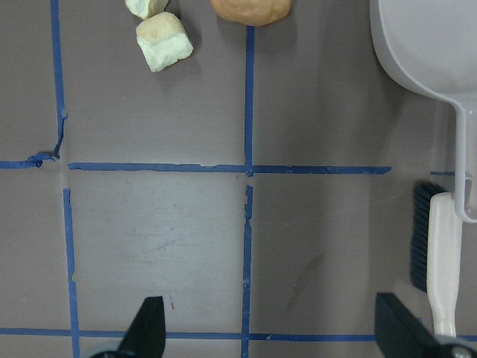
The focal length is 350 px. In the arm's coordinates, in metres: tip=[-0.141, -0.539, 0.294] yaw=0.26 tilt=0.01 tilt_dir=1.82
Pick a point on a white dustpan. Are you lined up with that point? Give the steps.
White dustpan: at (425, 39)
Going straight down, the gripper lands at: (251, 199)
Error right in the image: about 0.217 m
Error up in the image: about 0.198 m
Image right, in the arm's axes = (cos(yaw), sin(yaw)) = (cos(0.26), sin(0.26)) = (0.966, 0.257)
Image up, in the arm's axes = (-sin(yaw), cos(yaw)) = (-0.257, 0.966)
Move = error right * image right + error up * image up = 0.217 * (0.966, 0.257) + 0.198 * (-0.257, 0.966) = (0.159, 0.247) m
Goal = tip + move = (-0.141, -0.539) + (0.159, 0.247) = (0.018, -0.292) m
Length of the move = sqrt(0.159^2 + 0.247^2) = 0.294 m
Lined up (within 0.02 m)? 0.294 >= 0.02, so no
